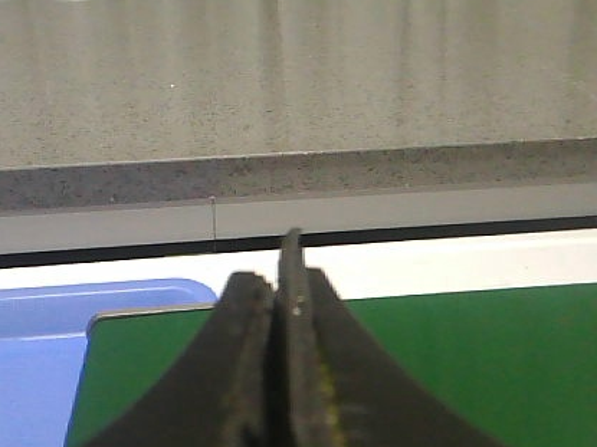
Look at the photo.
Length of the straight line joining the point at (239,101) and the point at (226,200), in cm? 15
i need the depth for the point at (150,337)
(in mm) 432
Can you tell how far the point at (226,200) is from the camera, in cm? 62
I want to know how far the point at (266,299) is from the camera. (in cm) 11
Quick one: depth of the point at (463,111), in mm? 677
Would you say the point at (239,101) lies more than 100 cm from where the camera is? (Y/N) N.
